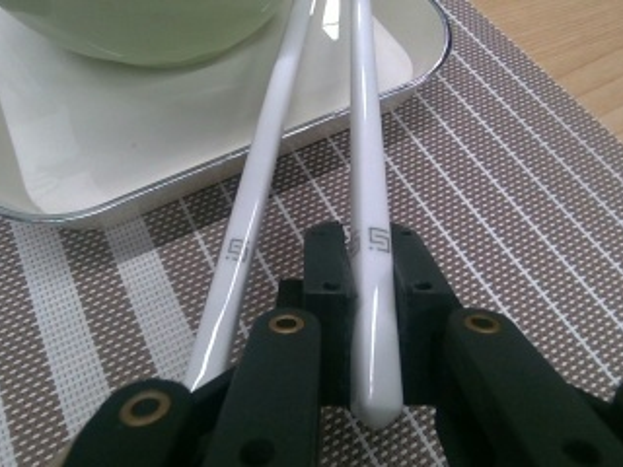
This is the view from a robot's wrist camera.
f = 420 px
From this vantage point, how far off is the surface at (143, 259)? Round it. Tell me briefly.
The depth is 12 cm.

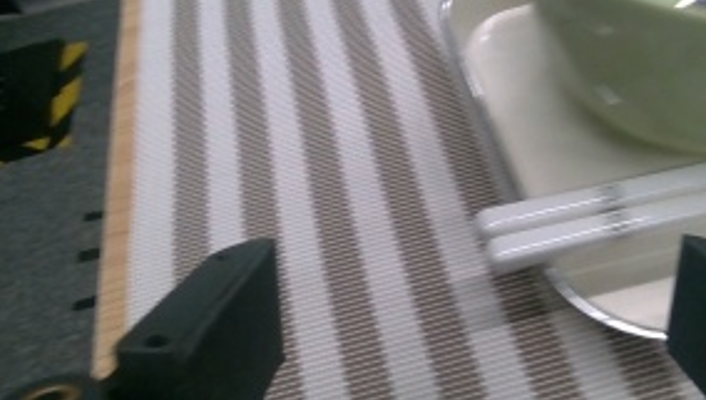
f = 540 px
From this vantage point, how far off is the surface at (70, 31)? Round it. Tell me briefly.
The depth is 134 cm.

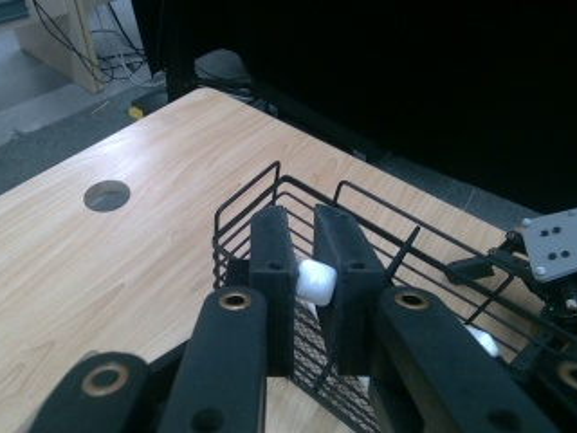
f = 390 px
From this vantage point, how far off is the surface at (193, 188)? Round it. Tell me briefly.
The depth is 44 cm.

